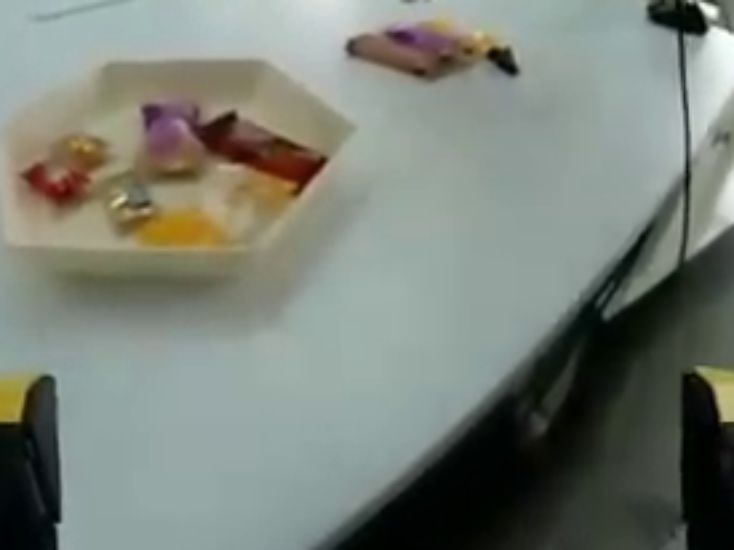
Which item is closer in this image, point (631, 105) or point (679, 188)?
point (679, 188)

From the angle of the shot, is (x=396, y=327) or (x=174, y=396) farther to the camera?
(x=396, y=327)

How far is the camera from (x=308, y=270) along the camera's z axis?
27.1 centimetres

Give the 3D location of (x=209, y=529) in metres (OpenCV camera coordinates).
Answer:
(-0.052, 0.091, 0.176)

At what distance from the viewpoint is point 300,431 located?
0.686 feet

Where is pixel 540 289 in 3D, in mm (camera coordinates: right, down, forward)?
(85, 10, 272)

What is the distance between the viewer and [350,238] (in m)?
0.290

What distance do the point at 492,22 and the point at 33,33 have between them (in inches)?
19.29

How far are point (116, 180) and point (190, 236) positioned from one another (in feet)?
0.235

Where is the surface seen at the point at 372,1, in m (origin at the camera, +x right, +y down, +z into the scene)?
(0.006, -0.302, 0.576)

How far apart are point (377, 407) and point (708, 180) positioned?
80.75 inches

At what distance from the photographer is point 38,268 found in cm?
25.1

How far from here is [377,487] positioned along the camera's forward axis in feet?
0.642

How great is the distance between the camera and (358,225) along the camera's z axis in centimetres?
29.8

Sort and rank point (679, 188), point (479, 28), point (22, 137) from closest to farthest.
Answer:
point (22, 137) < point (679, 188) < point (479, 28)

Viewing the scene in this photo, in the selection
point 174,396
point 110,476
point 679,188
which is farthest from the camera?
point 679,188

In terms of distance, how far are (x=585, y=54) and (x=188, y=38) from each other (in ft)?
1.281

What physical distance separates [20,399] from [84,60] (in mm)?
421

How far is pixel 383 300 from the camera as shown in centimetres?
26.1

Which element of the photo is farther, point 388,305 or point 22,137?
point 22,137

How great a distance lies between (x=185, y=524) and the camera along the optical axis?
17.6 centimetres

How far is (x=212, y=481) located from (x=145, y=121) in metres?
0.236

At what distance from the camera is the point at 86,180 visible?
0.285 m
